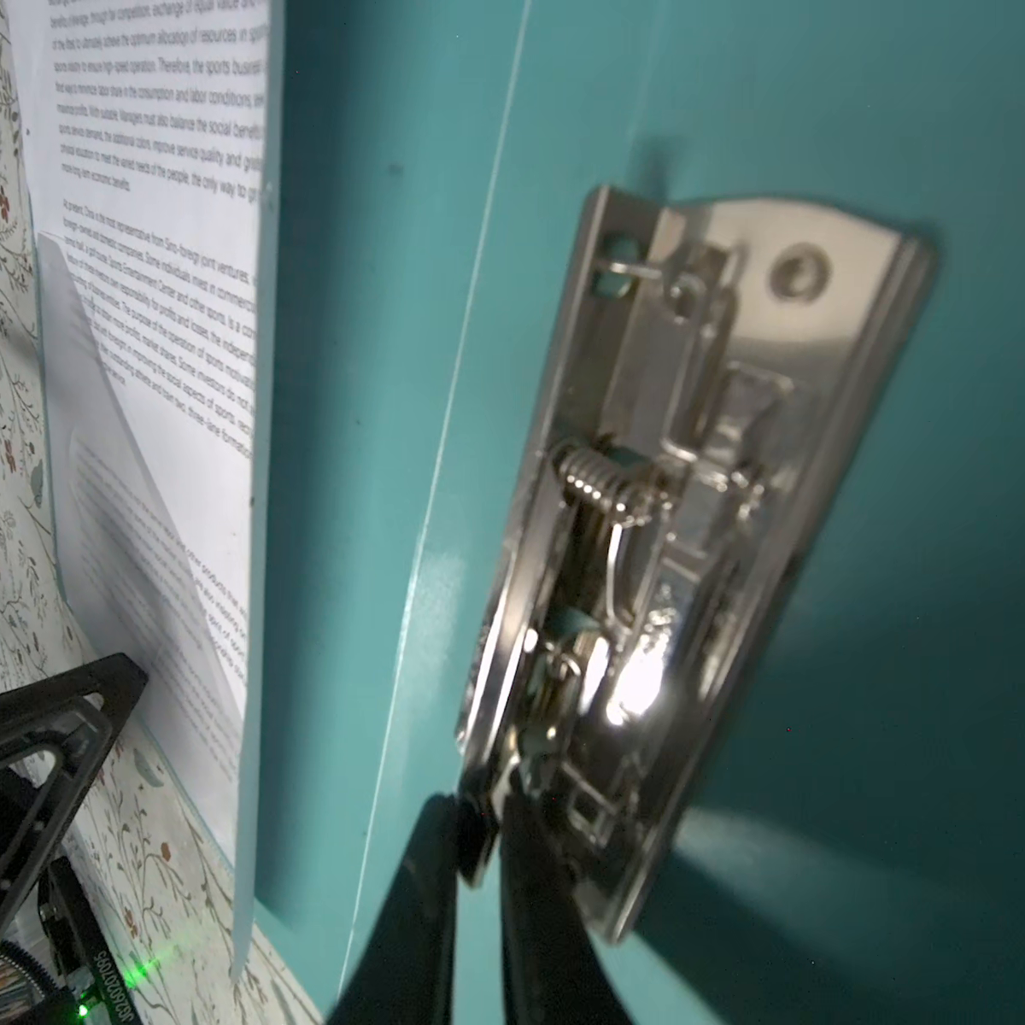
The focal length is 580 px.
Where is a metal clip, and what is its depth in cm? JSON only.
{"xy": [736, 314], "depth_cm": 6.1}
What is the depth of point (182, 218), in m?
0.147
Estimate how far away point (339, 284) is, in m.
0.105
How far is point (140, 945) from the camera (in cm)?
28.5
